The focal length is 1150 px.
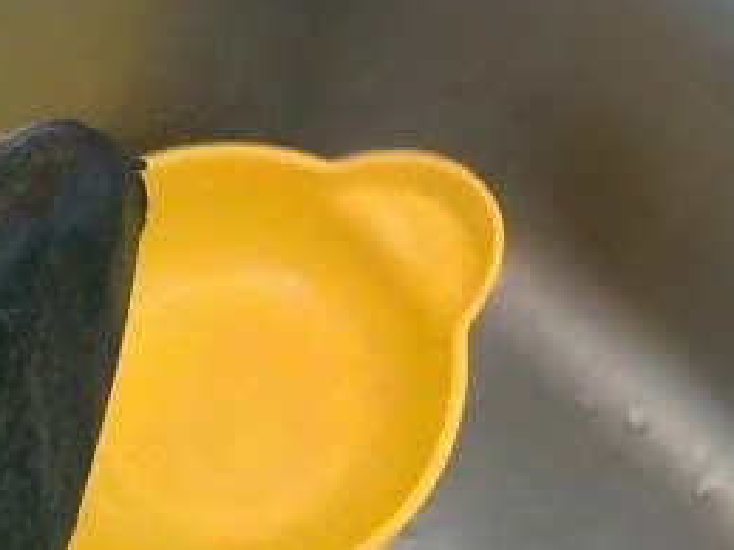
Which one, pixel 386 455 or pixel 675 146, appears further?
pixel 675 146

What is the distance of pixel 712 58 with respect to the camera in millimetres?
289

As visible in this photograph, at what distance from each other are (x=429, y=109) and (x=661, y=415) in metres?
0.12

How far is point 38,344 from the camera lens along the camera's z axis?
0.248 ft

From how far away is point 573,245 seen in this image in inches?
13.51

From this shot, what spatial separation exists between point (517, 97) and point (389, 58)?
0.04m

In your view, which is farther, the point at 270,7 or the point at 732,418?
the point at 732,418

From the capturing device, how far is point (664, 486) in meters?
0.34

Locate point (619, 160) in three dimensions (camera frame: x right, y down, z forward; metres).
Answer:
(0.073, -0.033, 0.320)

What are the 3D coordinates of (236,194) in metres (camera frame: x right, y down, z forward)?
(-0.032, -0.021, 0.280)

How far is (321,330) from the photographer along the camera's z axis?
283 mm

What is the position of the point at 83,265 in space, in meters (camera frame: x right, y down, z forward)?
(-0.020, -0.001, 0.084)

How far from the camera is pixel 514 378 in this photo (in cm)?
35.2

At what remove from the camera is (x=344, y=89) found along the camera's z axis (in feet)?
1.04

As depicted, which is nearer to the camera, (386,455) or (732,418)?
(386,455)

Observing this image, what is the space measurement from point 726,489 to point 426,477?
129 mm

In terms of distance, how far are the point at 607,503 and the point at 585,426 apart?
0.078 feet

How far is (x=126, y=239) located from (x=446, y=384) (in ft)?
0.58

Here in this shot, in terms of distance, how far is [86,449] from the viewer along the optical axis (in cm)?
8.8

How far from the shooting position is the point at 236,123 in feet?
0.99

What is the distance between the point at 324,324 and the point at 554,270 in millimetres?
95
